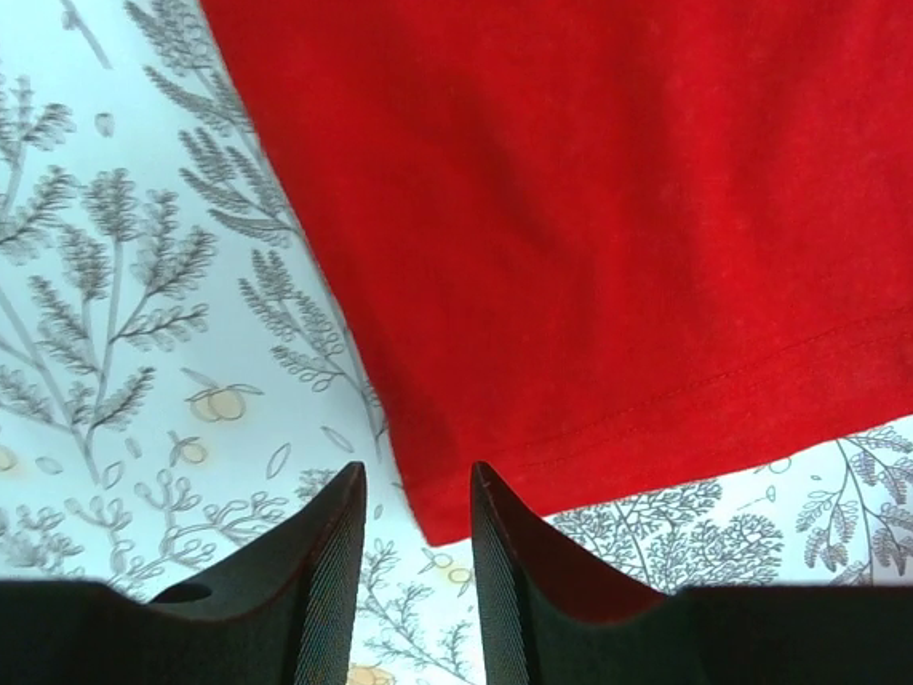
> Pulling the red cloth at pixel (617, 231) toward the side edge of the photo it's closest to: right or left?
right
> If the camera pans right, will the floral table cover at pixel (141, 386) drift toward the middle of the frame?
no
